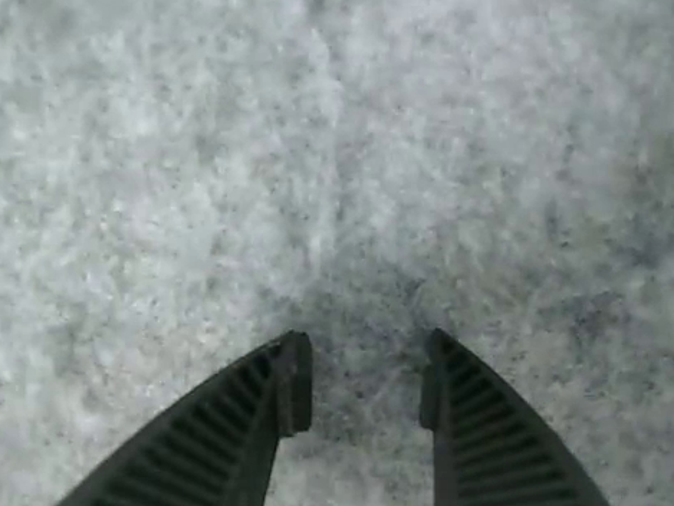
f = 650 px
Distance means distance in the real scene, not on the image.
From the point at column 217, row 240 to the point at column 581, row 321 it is 7.0 cm.
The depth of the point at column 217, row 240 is 11.9 cm.
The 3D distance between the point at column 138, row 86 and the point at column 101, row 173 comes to 1.7 cm.
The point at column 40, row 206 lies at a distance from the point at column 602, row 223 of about 10.2 cm.
